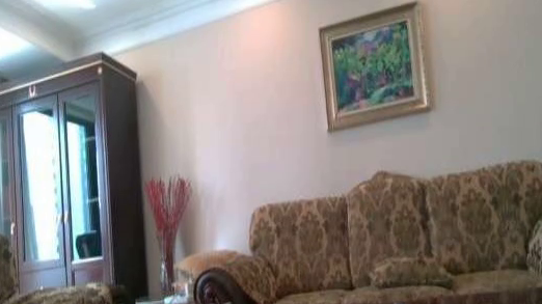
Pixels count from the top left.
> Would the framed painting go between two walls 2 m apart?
yes
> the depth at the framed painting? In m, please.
2.69 m
